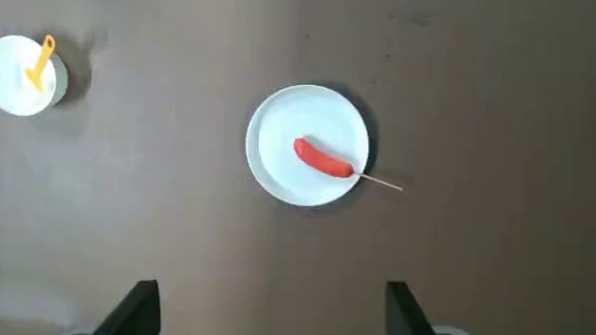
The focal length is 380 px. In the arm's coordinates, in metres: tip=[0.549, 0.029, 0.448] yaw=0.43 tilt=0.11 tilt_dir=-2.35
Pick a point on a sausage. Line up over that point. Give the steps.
Sausage: at (316, 158)
Spot straight below the gripper: (320, 142)
Error right in the image ≈ -0.005 m
Error up in the image ≈ -0.021 m
Image right, in the arm's axes = (cos(yaw), sin(yaw)) = (cos(0.43), sin(0.43)) = (0.909, 0.417)
Image up, in the arm's axes = (-sin(yaw), cos(yaw)) = (-0.417, 0.909)
Move = error right × image right + error up × image up = -0.005 × (0.909, 0.417) + (-0.021) × (-0.417, 0.909) = (0.004, -0.021) m
Target = tip + move = (0.549, 0.029) + (0.004, -0.021) = (0.553, 0.008) m
Length of the move = √(0.004² + (-0.021)²) = 0.021 m
Lined up before moving (within 0.02 m)? 0.021 ≥ 0.02, so no
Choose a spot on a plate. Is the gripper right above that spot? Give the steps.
Plate: at (316, 114)
Spot straight below the gripper: (320, 142)
Error right in the image ≈ -0.006 m
Error up in the image ≈ 0.044 m
Image right, in the arm's axes = (cos(yaw), sin(yaw)) = (cos(0.43), sin(0.43)) = (0.909, 0.417)
Image up, in the arm's axes = (-sin(yaw), cos(yaw)) = (-0.417, 0.909)
Move = error right × image right + error up × image up = -0.006 × (0.909, 0.417) + 0.044 × (-0.417, 0.909) = (-0.024, 0.037) m
Target = tip + move = (0.549, 0.029) + (-0.024, 0.037) = (0.525, 0.066) m
Length of the move = √((-0.024)² + 0.037²) = 0.044 m
Lined up (within 0.02 m)? 0.044 ≥ 0.02, so no
